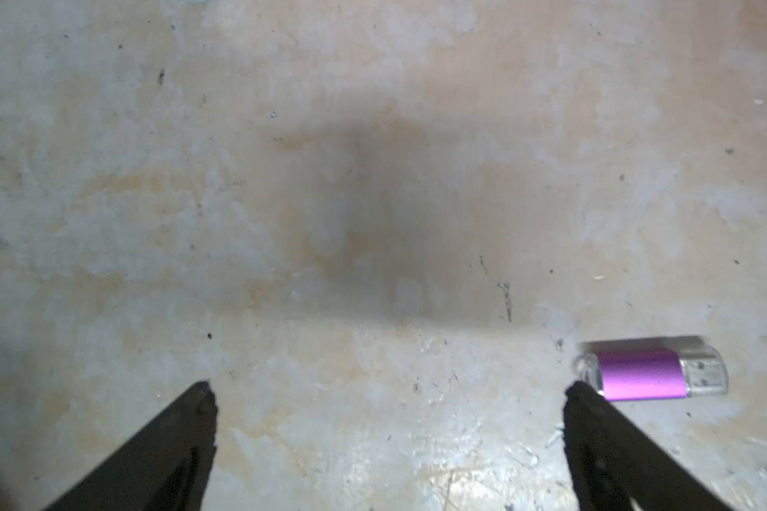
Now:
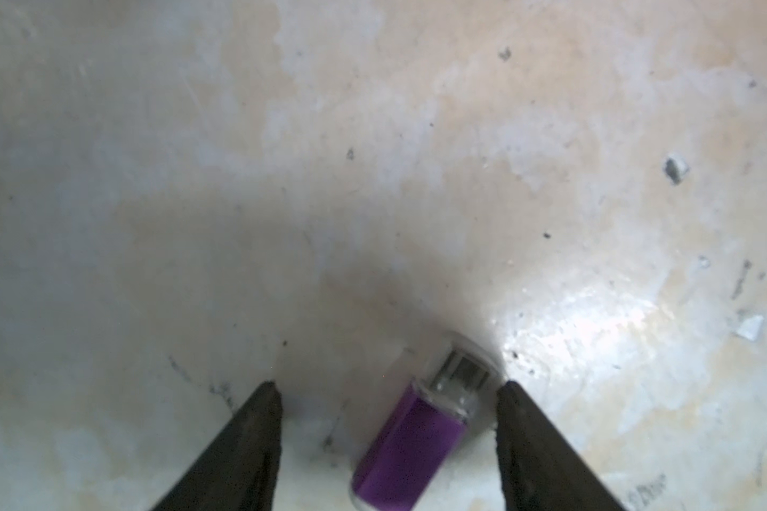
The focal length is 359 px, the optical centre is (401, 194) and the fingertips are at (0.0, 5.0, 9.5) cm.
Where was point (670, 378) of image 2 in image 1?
out of view
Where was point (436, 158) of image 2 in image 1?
[674, 196]
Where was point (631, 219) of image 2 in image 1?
out of view
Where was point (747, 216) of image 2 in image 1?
out of view
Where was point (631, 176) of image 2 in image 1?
out of view
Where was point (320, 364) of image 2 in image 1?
[569, 291]
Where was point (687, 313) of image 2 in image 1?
out of view
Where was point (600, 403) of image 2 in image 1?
[755, 388]
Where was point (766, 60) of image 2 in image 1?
out of view
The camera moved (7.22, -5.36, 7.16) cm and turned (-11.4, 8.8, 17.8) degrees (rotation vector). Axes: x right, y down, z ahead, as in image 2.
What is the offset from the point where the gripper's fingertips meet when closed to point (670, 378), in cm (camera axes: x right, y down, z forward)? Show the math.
Match in image 1: out of view, so can't triangulate
Depth by eye ≈ 9.4 cm
Right of the camera ≈ 7.1 cm
Down from the camera ≈ 4.5 cm
From the fingertips = (right, down, depth) - fingertips = (7.1, 4.5, 9.4) - (0.0, 5.0, 9.5) = (7.1, -0.5, -0.1) cm
If I closed now, would that point be between the fingertips? no
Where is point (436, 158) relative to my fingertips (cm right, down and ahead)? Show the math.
Match in image 1: (674, 196)
Lens distortion: small
Without the rotation = (674, 196) rotated by (11.4, -8.8, -17.8) degrees = (583, 56)
Disparity in x = 583 - 436 = 147 px
Pixels from centre = 583 - 401 = 182 px
Depth = (focal length * move right - pixels from centre * move ahead) / disparity = (359 * 7.22 - 182 * 7.16) / 147 = (2591.98 - 1303.12) / 147 = 1288.86 / 147 = 8.8 cm
Right of the camera = (x - centre x) * depth / focal length = (436 - 401) * 8.8 / 359 = 0.9 cm
Down from the camera = (y - centre y) * depth / focal length = (158 - 194) * 8.8 / 359 = -0.9 cm
From the fingertips = (right, down, depth) - fingertips = (0.9, -0.9, 8.8) - (0.0, 5.0, 9.5) = (0.9, -5.9, -0.7) cm
If I closed now, would that point be between the fingertips? no
